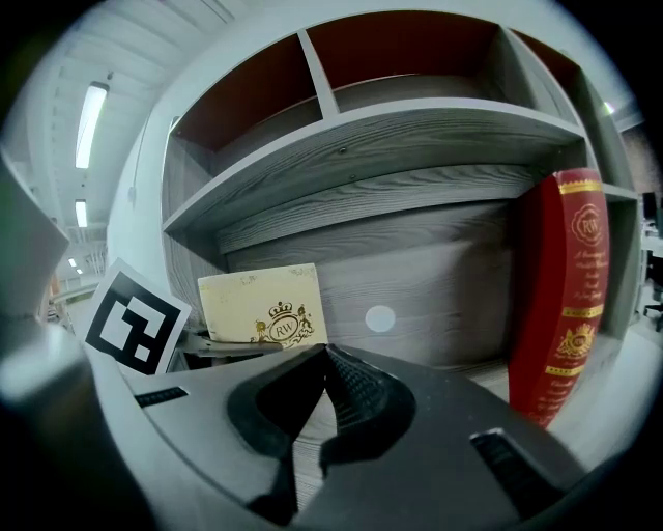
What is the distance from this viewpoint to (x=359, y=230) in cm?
23.2

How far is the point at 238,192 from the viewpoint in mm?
162

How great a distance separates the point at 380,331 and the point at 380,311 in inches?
1.46

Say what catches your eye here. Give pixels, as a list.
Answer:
- cream book (264, 304)
- red book (565, 302)

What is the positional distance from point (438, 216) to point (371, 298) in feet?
0.529

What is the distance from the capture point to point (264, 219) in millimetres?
252

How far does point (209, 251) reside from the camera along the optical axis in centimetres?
27.4

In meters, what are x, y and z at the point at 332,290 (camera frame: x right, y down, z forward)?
(0.001, 0.043, 0.260)

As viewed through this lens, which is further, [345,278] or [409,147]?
[345,278]

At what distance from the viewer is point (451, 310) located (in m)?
0.208

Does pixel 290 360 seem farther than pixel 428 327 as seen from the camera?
No

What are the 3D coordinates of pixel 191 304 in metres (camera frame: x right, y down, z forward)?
(-0.251, 0.070, 0.221)

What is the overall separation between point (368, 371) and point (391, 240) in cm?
19.1

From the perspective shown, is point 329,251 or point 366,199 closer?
point 366,199

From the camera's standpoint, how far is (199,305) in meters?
0.236

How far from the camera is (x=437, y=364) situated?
0.735 feet

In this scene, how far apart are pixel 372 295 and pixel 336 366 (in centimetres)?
16.4

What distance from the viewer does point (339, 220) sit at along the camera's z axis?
8.70 inches
